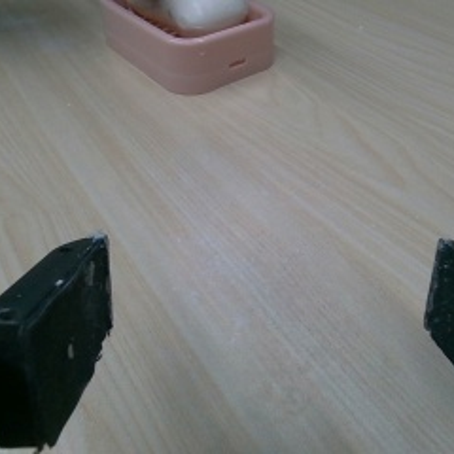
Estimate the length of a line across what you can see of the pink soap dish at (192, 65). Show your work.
True size ≈ 12.1 cm
Edge pixels: (110, 47), (273, 47)
Size in pixels = 273 - 110 = 163 px
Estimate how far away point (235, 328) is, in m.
0.154
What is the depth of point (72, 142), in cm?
23.1
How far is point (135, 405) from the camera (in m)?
0.135
